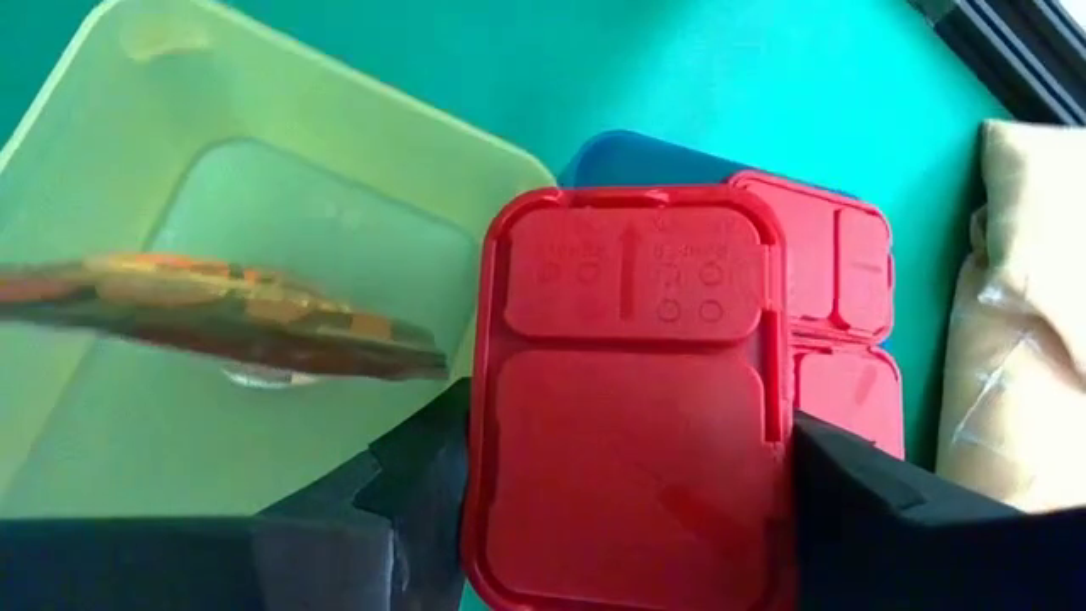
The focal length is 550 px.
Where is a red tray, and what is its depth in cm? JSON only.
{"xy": [628, 510], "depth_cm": 7.5}
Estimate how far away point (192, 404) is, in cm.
18.0
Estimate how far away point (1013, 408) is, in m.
0.258
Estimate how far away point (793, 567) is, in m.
0.076
